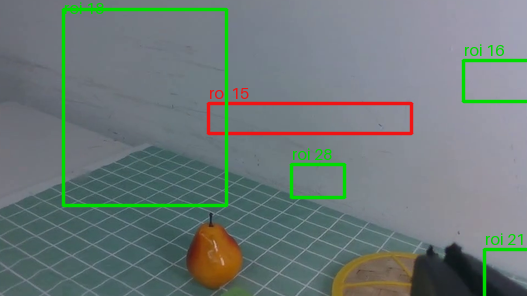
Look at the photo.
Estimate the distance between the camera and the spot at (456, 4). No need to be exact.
711 millimeters
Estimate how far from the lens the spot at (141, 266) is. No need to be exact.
769 millimeters
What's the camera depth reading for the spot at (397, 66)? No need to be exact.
787 millimeters
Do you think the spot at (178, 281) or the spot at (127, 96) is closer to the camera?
the spot at (178, 281)
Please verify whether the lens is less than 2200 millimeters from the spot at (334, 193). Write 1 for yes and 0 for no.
1
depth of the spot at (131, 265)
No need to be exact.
769 millimeters
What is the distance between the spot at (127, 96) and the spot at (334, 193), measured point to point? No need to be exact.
538 millimeters
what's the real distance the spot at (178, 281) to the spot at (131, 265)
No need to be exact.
91 millimeters
